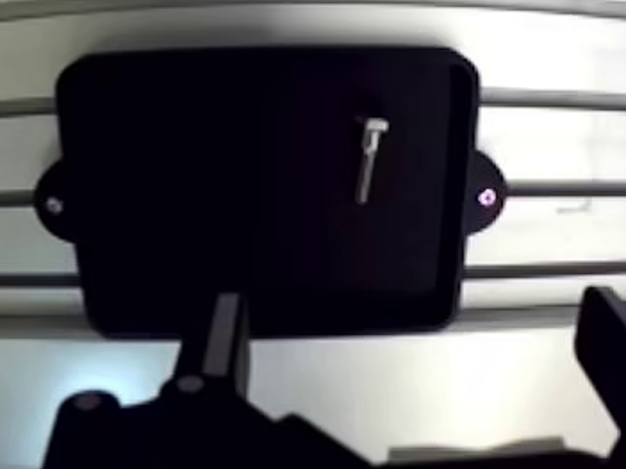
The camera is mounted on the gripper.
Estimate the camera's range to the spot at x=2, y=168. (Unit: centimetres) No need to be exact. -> 33 cm
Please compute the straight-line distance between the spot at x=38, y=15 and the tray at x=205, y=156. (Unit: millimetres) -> 111 mm
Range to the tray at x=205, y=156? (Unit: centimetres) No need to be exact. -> 32 cm
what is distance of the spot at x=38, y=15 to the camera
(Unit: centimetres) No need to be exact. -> 30 cm
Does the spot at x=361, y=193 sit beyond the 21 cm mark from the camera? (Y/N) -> Y
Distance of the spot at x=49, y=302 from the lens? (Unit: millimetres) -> 370 mm
